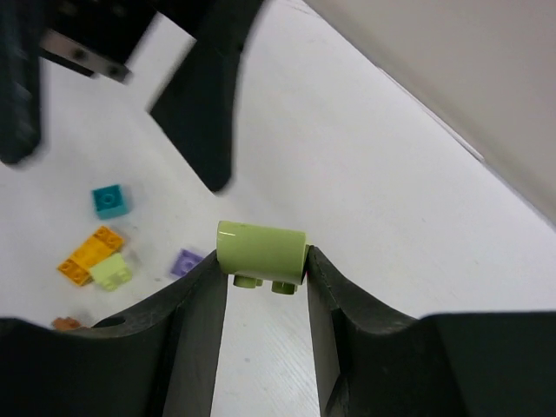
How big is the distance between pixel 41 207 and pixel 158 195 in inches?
5.14

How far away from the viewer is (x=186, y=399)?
8.0 cm

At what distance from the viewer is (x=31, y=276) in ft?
1.169

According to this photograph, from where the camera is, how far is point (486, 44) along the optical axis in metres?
0.479

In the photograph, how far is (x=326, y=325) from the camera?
8.2 centimetres

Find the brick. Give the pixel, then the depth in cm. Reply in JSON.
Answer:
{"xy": [261, 251], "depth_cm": 12.7}

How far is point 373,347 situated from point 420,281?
41.9 cm

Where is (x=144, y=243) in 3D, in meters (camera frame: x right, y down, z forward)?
(-0.155, 0.037, 0.391)

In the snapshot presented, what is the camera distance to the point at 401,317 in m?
0.075

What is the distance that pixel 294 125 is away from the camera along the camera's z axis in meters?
0.510

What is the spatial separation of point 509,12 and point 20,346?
585mm

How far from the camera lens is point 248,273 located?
130 millimetres

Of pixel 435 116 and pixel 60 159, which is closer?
pixel 60 159

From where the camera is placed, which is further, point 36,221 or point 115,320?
point 36,221

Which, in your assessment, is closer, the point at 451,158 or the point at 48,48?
the point at 48,48

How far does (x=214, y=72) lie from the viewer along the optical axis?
18.5 centimetres

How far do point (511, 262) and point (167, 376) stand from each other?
1.696 feet

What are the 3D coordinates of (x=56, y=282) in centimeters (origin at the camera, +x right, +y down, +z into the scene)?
(-23.5, 7.6, 35.7)
